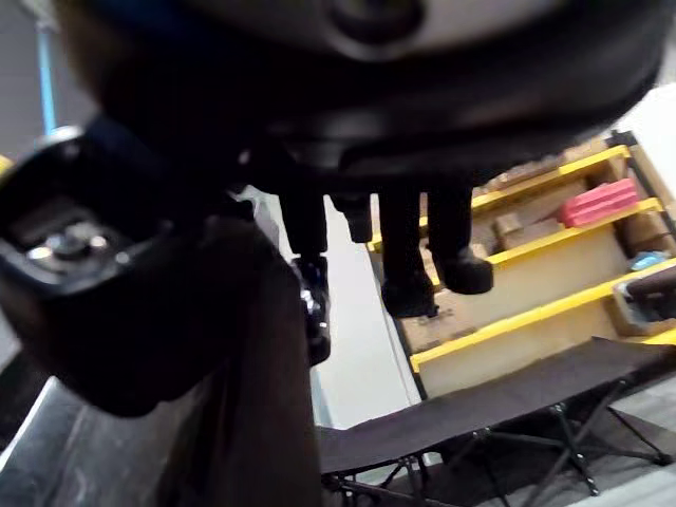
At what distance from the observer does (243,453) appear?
0.197ft

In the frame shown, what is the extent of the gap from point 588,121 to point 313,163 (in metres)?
0.047

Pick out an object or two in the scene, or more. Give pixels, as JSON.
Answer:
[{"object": "cot", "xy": [476, 421]}]

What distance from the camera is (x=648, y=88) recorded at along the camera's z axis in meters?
0.052

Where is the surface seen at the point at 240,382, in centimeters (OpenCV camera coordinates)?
(-2.0, 2.4, 6.1)

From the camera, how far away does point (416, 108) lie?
50 mm

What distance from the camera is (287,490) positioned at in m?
0.067

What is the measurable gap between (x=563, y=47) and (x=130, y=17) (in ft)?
0.192

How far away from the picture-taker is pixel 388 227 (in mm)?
111

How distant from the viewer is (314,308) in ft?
0.331

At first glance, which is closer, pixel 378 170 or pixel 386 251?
pixel 378 170

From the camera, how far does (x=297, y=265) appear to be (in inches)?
4.30

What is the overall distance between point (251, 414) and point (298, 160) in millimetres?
48

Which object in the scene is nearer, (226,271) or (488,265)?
(226,271)

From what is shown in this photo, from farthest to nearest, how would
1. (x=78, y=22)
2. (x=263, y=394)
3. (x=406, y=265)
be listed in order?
(x=406, y=265)
(x=263, y=394)
(x=78, y=22)

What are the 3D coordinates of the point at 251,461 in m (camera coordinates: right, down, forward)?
(-0.018, 0.038, 0.061)

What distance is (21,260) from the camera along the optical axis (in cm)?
4.3

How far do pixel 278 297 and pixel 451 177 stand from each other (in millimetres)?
44
